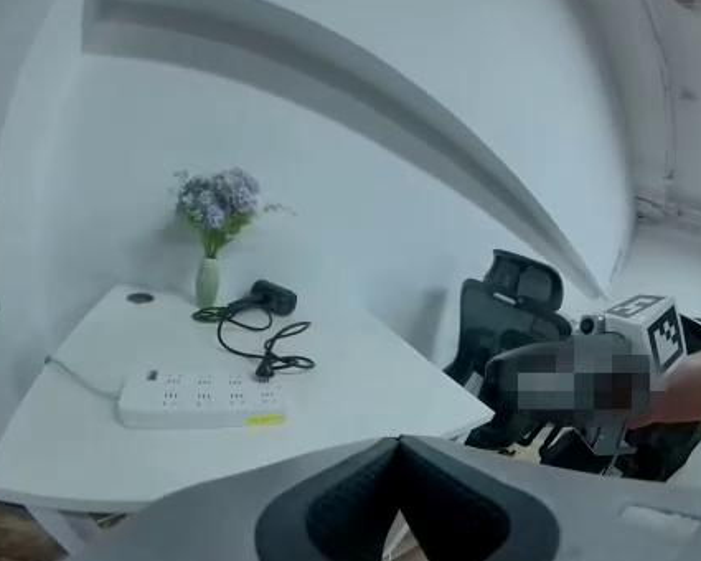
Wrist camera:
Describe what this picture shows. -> A gripper's dark jaws point towards a white table holding a vase of purple flowers, a power strip and a black device with a cord, with a black office chair and another hand-held device to the right.
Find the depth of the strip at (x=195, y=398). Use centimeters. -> 29.0
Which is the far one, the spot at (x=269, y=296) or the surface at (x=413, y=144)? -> surface at (x=413, y=144)
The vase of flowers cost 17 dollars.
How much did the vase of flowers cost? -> 17 dollars
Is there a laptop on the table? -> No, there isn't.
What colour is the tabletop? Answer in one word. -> White
